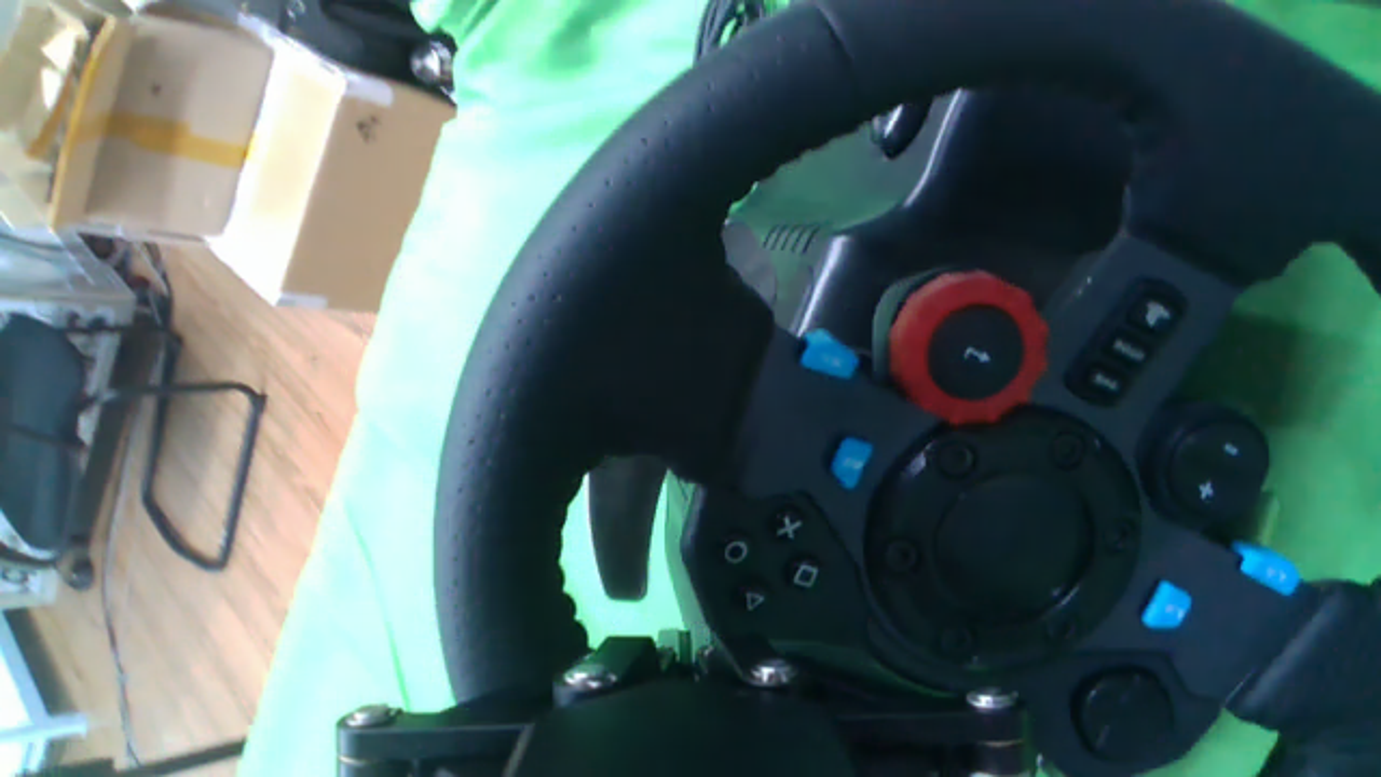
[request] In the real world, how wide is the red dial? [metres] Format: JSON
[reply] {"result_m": 0.036}
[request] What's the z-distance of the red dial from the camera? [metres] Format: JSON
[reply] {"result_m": 0.223}
